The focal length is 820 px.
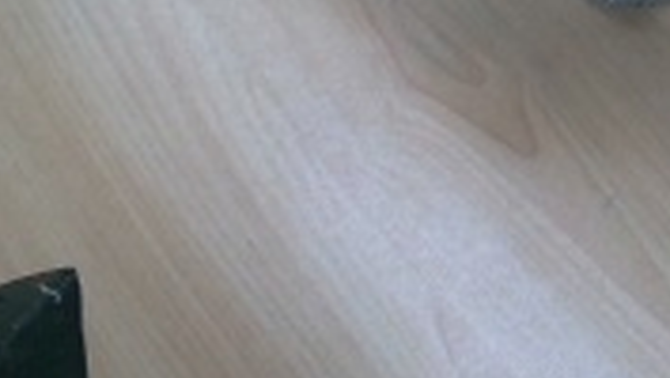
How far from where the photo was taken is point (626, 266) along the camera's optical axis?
0.747 feet

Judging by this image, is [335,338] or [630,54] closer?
[335,338]

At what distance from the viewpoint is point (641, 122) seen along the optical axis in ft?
0.79

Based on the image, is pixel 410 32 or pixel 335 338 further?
pixel 410 32

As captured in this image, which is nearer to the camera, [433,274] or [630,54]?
[433,274]

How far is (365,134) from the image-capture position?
0.23 meters

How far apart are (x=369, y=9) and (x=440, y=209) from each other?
6.2 centimetres

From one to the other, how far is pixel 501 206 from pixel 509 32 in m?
0.05

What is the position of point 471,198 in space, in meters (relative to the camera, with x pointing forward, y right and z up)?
(0.230, 0.038, -0.003)

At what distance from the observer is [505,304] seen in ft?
0.73

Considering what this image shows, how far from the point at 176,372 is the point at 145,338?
1.2cm

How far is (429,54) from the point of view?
0.24 meters

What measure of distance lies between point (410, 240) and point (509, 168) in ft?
0.12

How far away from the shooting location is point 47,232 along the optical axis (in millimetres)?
221

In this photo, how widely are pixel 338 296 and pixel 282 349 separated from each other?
2.1cm

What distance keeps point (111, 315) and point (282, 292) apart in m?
0.04

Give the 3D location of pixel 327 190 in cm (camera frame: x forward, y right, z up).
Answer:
(22.8, -0.2, -0.1)

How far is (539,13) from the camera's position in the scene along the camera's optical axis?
0.808 ft

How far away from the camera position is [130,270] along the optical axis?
219 mm

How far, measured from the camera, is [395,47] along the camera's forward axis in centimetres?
24.1

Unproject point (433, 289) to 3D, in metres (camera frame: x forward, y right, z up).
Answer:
(0.223, 0.027, -0.028)
